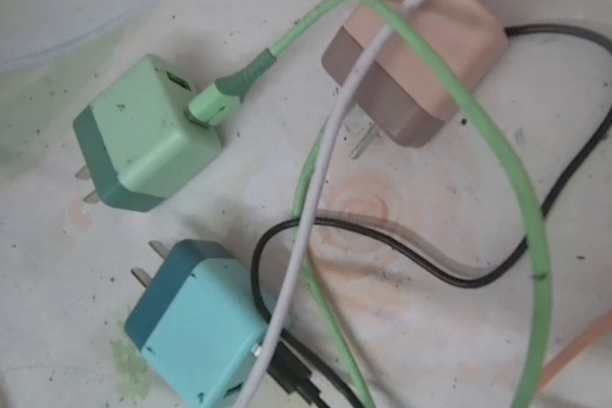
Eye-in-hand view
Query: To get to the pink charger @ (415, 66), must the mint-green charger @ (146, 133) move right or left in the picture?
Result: Right.
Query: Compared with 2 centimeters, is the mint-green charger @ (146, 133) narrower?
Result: No.
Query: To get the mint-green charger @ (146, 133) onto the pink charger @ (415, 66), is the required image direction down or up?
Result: Up.
